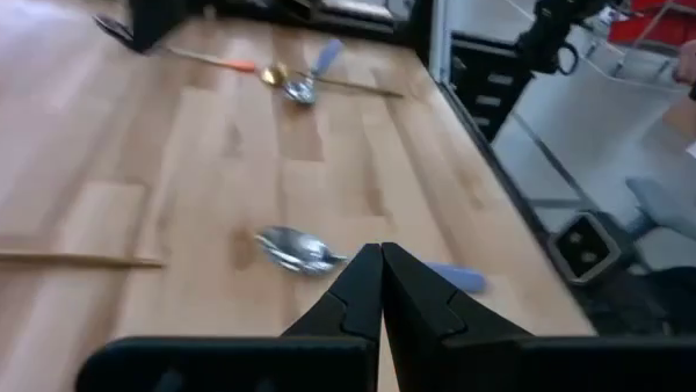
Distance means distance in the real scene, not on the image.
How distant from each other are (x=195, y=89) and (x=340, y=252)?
0.234 metres

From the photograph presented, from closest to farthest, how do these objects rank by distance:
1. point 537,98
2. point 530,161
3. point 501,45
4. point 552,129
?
point 501,45, point 530,161, point 552,129, point 537,98

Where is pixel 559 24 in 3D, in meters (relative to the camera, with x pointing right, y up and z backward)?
(0.349, 0.282, -0.612)

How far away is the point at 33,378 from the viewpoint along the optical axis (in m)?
0.176

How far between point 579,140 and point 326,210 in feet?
8.989

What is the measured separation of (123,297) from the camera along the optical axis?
0.213 meters

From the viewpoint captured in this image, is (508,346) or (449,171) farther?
(449,171)

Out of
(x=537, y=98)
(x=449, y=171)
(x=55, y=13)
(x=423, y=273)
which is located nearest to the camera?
(x=423, y=273)

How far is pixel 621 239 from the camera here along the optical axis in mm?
262

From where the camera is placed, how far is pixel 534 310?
0.274 metres

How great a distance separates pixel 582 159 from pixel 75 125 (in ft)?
8.675

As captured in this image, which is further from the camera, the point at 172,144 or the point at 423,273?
the point at 172,144

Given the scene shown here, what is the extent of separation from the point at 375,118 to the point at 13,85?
0.333 metres

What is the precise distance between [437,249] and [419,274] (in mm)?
223

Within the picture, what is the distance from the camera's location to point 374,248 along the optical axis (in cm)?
10.0

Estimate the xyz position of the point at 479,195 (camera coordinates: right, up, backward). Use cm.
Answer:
(12.7, 0.1, -36.1)

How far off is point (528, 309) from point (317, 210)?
0.174 m

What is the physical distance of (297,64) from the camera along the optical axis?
470 millimetres

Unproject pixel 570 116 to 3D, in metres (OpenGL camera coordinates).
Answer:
(1.648, 0.589, -2.763)

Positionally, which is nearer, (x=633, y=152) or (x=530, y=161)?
(x=530, y=161)

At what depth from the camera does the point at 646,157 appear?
8.450ft

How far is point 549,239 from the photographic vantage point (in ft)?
1.031

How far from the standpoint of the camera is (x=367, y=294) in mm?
72
